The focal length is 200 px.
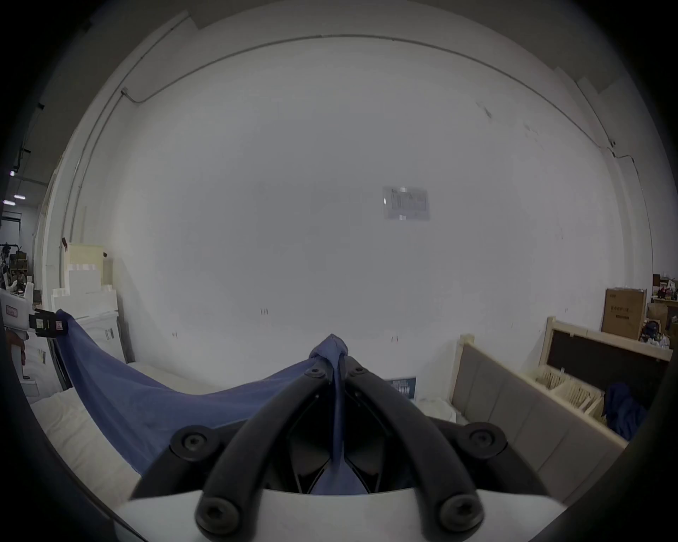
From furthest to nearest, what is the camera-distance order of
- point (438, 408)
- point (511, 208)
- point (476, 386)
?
point (511, 208) > point (438, 408) > point (476, 386)

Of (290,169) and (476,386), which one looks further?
(290,169)

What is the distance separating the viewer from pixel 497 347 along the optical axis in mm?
843

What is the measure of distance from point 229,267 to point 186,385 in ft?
2.419

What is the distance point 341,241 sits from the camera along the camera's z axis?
873 mm

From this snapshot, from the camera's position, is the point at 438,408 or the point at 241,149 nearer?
the point at 438,408

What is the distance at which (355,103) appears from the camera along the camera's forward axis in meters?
0.865

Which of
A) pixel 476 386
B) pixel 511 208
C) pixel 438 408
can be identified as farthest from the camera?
pixel 511 208

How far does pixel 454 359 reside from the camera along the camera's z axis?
824mm

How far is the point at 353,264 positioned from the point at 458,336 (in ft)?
2.090

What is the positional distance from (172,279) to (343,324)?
100.5cm

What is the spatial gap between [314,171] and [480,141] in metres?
1.017

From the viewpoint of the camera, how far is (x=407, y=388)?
0.860 meters

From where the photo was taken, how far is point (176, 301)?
90.7cm

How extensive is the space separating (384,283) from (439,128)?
0.932m

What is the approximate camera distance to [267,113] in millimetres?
880

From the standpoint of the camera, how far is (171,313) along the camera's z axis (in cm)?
91.0

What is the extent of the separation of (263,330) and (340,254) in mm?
510

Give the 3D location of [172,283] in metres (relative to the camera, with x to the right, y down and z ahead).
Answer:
(-0.969, 0.069, 0.907)

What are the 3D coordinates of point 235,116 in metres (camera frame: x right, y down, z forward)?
(-0.644, -0.964, 0.888)

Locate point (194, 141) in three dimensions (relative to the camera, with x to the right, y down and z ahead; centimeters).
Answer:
(-94.9, -85.0, 90.0)

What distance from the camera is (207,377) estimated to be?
0.898m

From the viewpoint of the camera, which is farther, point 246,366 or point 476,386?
point 246,366
